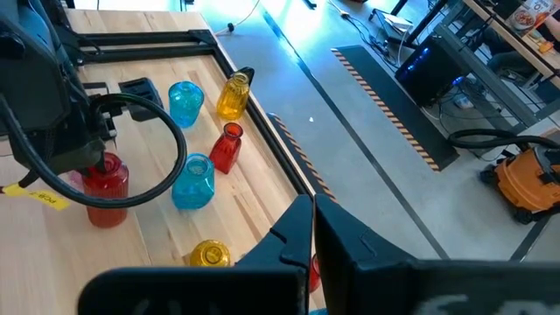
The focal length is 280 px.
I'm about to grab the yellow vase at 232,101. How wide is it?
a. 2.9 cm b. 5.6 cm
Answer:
b
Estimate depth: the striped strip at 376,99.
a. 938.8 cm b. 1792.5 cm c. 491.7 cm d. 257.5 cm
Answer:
d
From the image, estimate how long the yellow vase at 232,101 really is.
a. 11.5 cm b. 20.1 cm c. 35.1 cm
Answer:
a
